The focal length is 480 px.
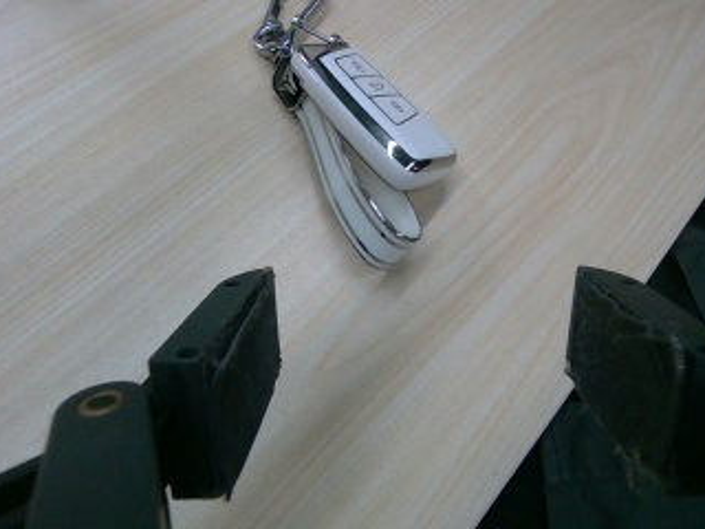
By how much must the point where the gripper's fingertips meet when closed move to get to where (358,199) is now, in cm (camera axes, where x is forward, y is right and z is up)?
(4.2, -1.7, 2.7)

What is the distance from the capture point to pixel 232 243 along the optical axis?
168 millimetres

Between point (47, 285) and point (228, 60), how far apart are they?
10.9cm

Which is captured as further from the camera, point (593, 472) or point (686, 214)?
point (593, 472)

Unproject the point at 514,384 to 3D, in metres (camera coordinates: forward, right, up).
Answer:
(0.157, 0.055, -0.041)

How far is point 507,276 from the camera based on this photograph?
0.564 ft

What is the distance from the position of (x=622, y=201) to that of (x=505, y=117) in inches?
2.35

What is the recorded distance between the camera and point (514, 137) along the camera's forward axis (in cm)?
19.6

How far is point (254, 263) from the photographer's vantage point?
0.17 meters

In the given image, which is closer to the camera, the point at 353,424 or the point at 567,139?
the point at 353,424

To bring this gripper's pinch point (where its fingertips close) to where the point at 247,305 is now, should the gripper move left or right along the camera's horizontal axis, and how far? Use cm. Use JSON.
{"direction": "left", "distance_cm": 3.7}

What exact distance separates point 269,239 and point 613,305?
0.12m

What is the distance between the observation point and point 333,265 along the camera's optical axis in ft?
0.55

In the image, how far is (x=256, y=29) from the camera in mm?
205

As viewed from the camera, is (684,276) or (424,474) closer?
(424,474)

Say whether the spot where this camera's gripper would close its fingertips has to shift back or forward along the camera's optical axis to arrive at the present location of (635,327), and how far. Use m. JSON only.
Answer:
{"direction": "back", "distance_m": 0.038}

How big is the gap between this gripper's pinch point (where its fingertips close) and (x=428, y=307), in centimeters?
5.5

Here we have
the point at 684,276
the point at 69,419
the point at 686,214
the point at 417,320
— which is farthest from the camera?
the point at 684,276

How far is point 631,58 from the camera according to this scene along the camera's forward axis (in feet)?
0.73

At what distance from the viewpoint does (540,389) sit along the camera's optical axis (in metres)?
0.16

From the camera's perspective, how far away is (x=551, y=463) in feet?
0.71

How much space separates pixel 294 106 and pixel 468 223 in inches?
3.15

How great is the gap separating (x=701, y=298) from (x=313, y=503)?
280mm

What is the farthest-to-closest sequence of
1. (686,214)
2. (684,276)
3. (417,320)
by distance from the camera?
(684,276) → (686,214) → (417,320)

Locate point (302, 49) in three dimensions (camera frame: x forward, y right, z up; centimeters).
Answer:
(16.7, -1.7, 7.5)

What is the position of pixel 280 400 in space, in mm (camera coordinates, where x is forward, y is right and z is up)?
(149, -22, -42)

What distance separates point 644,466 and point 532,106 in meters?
0.17
